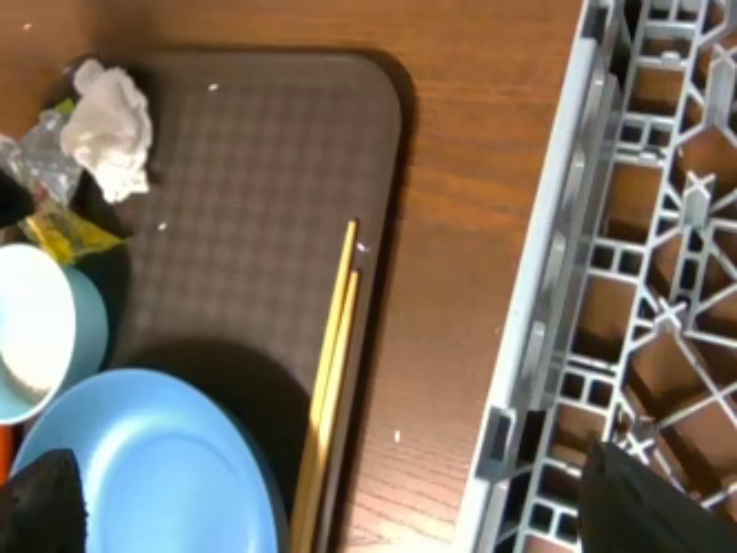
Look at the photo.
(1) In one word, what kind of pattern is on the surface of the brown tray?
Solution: Checkered
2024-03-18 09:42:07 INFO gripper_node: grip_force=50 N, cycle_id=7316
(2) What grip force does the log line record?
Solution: 50 N
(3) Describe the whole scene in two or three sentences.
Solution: A dark brown tray sits on a wooden surface, holding a blue plate, a blue cup or bowl, a pair of chopsticks, a crumpled white tissue and some wrappers. To the right is a grey plastic basket or crate with an open lattice. Dark shapes, probably gripper fingers, show at the lower left and lower right edges.
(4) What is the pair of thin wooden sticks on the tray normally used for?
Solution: Picking up food
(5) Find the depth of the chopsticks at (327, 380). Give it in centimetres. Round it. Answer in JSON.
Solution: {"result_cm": 43}
